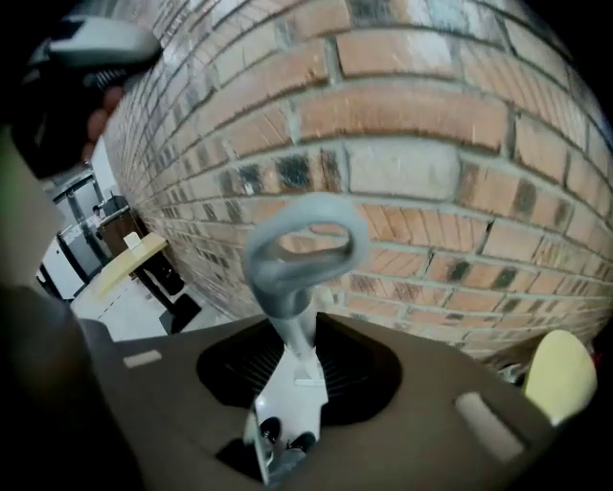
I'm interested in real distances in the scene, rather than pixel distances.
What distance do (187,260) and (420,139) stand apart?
104.0 centimetres

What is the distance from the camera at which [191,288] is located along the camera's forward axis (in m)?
1.298

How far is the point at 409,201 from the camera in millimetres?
138

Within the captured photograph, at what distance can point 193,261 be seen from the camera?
641mm

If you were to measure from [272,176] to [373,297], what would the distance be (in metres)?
0.268

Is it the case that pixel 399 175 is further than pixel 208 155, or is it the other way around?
pixel 208 155

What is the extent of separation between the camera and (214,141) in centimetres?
19.5

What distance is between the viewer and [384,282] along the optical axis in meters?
0.216

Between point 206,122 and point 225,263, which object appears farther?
point 225,263

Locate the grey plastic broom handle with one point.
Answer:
[287, 293]

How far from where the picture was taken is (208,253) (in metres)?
0.472

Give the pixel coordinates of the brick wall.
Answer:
(431,115)

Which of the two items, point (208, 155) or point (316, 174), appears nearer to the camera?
point (316, 174)

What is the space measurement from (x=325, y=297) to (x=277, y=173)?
26.4 centimetres

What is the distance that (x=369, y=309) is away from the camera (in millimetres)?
270

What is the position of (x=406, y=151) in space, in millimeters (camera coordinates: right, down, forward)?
(100, -91, 112)

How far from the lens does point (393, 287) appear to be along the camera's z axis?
0.703 feet

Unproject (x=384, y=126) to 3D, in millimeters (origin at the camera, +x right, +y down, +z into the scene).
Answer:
(76, -114, 107)

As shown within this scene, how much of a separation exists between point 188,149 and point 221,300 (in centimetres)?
88.9
